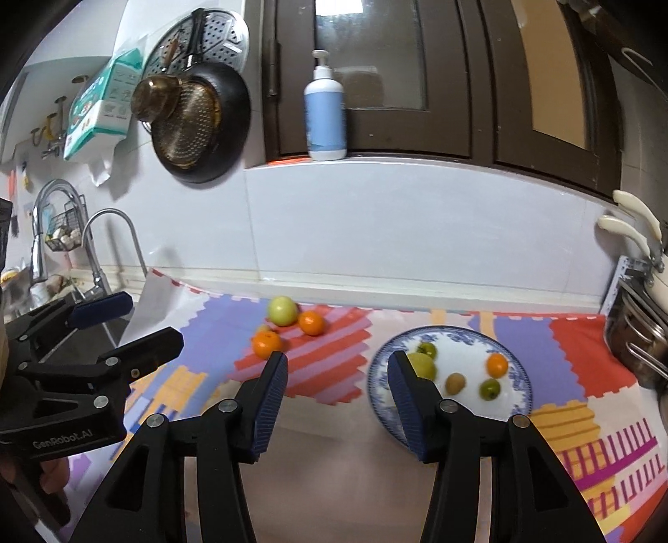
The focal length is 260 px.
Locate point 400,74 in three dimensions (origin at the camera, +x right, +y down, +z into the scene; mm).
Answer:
(104, -358, 312)

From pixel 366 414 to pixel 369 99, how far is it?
1.523 feet

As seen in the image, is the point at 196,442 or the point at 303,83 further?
the point at 303,83

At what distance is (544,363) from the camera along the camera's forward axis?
28.7cm

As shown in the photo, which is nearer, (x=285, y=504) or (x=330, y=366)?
(x=285, y=504)

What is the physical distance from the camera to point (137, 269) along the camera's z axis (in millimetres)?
533

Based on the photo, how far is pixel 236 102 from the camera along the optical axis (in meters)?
0.287

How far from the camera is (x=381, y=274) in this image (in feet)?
1.352

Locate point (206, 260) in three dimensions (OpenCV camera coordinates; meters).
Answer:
(-0.265, -0.054, 0.472)

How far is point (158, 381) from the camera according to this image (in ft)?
0.947

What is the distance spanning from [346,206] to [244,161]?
18.4 cm

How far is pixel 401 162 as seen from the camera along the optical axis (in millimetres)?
325

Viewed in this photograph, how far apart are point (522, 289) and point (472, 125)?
11.50 inches

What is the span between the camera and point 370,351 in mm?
352

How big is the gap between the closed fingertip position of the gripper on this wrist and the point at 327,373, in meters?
0.203

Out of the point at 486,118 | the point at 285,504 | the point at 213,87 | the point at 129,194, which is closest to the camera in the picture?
the point at 285,504

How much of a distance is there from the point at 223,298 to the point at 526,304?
1.862 ft

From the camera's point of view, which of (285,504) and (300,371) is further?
(300,371)

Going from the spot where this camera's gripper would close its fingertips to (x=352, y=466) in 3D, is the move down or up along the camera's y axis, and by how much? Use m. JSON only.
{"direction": "down", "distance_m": 0.136}

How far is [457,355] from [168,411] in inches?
15.58

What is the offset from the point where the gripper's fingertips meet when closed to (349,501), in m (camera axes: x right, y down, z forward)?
(0.009, 0.155, 0.042)

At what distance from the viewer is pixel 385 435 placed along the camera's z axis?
9.20 inches

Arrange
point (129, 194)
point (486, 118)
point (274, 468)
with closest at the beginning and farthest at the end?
point (274, 468), point (486, 118), point (129, 194)

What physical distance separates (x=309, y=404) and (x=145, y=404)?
0.749 ft

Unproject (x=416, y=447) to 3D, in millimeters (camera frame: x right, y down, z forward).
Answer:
(26, 52, 70)

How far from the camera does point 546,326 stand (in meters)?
0.343

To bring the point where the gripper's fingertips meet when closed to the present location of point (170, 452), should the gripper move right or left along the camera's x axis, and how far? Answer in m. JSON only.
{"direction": "left", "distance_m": 0.052}
